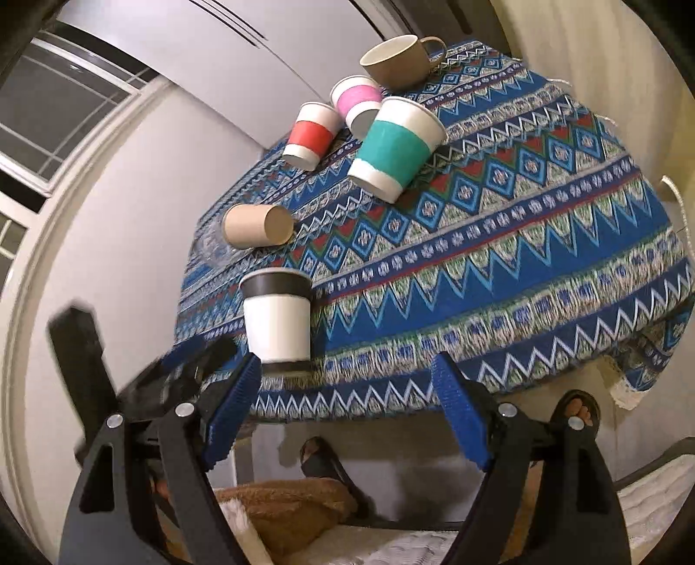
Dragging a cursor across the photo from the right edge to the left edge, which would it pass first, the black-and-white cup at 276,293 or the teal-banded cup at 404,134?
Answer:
the teal-banded cup
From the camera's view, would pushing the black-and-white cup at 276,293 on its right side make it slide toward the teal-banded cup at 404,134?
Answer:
no
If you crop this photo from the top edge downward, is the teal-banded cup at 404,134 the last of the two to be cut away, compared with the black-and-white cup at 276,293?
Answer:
no
